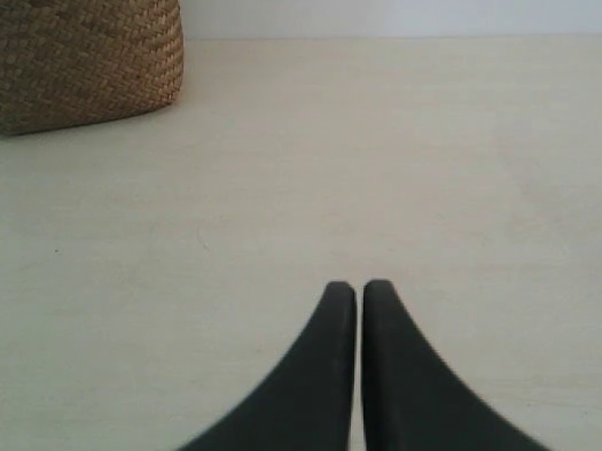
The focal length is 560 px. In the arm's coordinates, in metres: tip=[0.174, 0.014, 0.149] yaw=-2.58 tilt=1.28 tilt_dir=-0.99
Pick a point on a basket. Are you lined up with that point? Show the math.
Basket: at (86, 21)
Where the gripper would land if it went straight down: below the picture
Offset right in the picture ≈ -0.221 m
Offset up in the picture ≈ 0.352 m
Picture right, in the arm's axes = (cos(yaw), sin(yaw)) = (cos(-2.58), sin(-2.58)) = (-0.846, -0.533)
Picture up, in the arm's axes = (-sin(yaw), cos(yaw)) = (0.533, -0.846)
Move = offset right · picture right + offset up · picture up = -0.221 · (-0.846, -0.533) + 0.352 · (0.533, -0.846) = (0.375, -0.180) m
Target = tip + move = (0.174, 0.014) + (0.375, -0.180) = (0.549, -0.166) m
Length of the move = √(0.375² + (-0.180)²) = 0.416 m
Lined up (within 0.02 m)? 0.416 ≥ 0.02, so no
